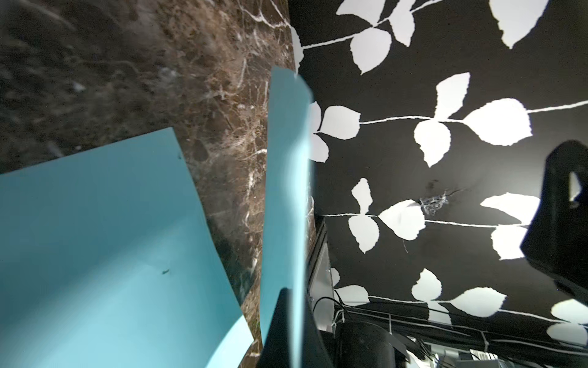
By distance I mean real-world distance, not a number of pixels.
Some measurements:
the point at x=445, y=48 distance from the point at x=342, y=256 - 50.7 cm.
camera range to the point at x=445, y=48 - 38.9 cm.
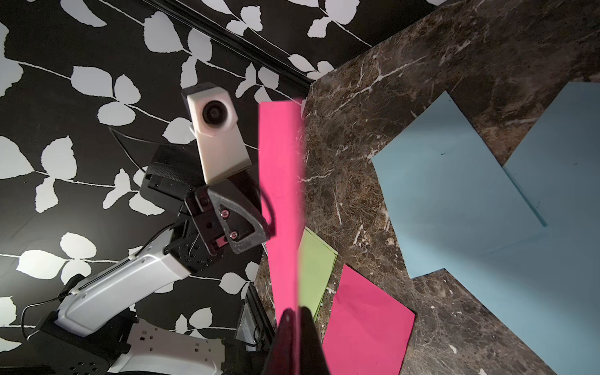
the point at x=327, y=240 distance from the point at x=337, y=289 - 9.9 cm.
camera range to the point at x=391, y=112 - 41.4 cm.
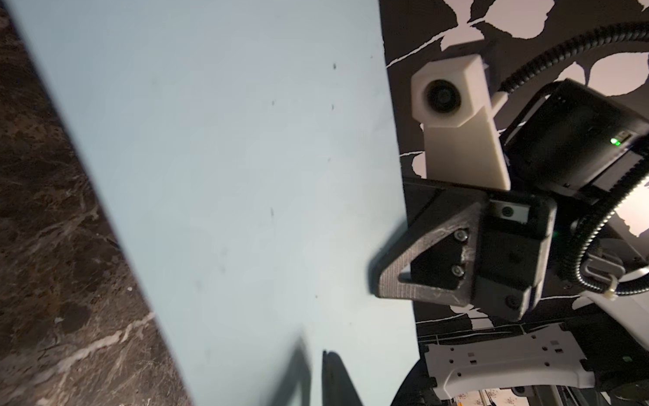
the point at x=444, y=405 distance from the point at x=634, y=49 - 77.3 cm.
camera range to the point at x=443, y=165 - 19.0 cm.
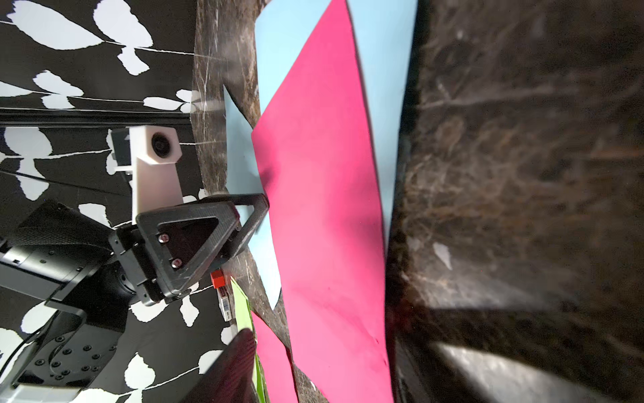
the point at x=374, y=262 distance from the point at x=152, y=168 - 19.7 cm.
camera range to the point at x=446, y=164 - 7.0 cm.
